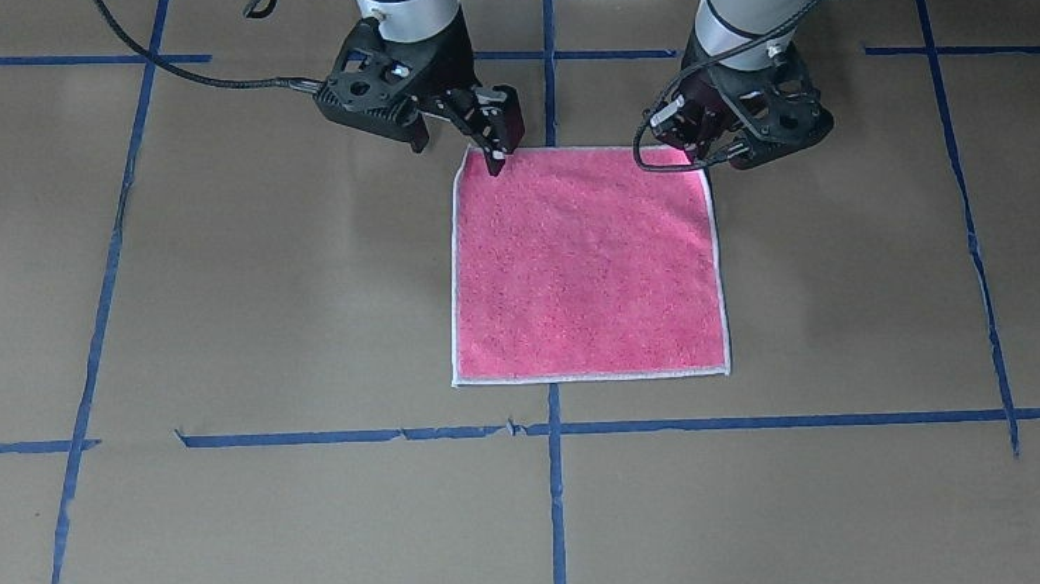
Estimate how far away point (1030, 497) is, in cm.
82.4
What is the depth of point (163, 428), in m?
0.82
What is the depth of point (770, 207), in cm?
93.2
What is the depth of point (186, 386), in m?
0.84
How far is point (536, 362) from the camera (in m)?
0.86
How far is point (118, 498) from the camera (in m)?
0.79
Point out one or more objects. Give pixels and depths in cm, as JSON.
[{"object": "pink and grey towel", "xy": [569, 263], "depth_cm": 89.6}]
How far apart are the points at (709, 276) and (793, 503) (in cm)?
21.9
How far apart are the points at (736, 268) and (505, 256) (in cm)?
21.5
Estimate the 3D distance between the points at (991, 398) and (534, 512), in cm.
41.7
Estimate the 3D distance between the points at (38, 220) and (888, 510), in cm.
80.4
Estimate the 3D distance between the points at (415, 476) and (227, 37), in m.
0.51
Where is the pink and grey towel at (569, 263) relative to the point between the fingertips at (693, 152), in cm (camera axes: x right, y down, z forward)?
-11.7, 10.8, -3.4
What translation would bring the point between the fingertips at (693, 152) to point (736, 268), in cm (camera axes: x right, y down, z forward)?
3.9, 11.2, -2.2
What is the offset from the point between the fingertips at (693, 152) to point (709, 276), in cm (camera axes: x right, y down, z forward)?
1.3, 12.0, -3.2
